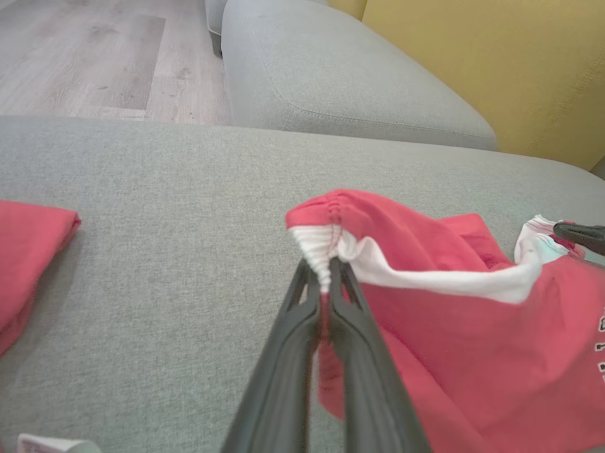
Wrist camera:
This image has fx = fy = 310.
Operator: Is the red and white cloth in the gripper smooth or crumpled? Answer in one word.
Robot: Crumpled
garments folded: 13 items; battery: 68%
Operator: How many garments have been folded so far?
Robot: So far, 13 items have been folded.
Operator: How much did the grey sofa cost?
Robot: I can't tell the sofa's price from a photo.
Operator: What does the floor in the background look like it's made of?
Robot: Wood or wood-look planks
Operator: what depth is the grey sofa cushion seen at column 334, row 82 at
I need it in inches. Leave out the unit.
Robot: 23.5
